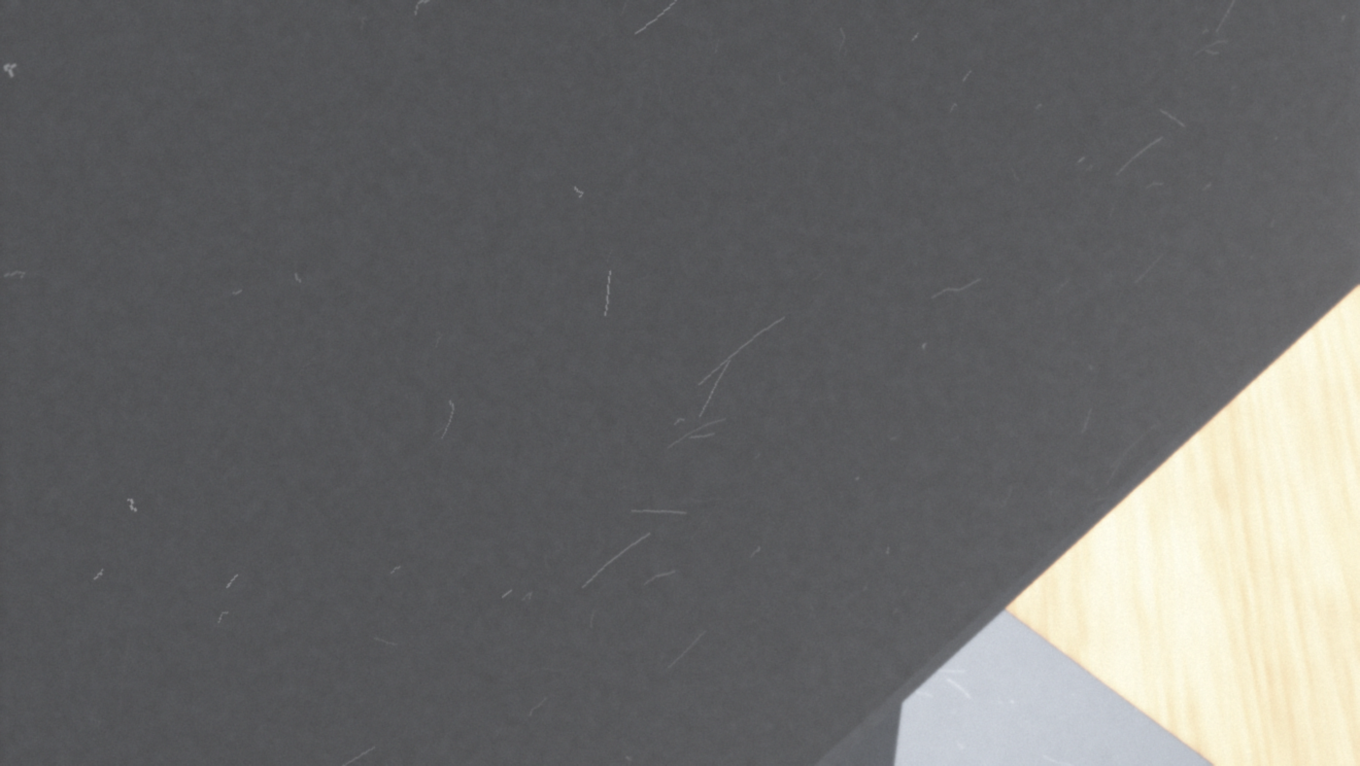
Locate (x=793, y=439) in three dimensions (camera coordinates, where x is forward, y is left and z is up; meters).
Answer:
(0.332, -0.021, -0.011)

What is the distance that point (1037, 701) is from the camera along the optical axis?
55.7cm

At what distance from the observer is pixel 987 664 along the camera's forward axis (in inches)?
22.30

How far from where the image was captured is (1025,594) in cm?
59.7

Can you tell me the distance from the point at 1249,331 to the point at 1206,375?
0.021 meters

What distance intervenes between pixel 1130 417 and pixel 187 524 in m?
0.304

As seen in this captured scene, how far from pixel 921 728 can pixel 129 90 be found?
16.39 inches

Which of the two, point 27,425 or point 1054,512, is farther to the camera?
point 1054,512

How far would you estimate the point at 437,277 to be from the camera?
232mm

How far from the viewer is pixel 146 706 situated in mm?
237

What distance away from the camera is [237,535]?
23.1cm

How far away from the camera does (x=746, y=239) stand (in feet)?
0.925

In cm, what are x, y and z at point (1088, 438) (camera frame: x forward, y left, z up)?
(45.2, -10.5, -1.4)

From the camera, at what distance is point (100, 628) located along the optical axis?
222 millimetres

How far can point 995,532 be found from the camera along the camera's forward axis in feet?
1.442

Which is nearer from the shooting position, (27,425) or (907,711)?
(27,425)

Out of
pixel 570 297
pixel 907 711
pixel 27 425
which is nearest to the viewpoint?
pixel 27 425

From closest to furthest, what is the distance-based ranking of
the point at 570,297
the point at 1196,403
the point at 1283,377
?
the point at 570,297 → the point at 1196,403 → the point at 1283,377

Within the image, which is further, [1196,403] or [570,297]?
[1196,403]

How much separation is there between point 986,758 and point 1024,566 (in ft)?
0.325

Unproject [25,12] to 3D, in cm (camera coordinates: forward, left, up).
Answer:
(16.8, 6.2, 3.5)

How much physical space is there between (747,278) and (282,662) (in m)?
0.096

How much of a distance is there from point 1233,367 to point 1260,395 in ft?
0.512
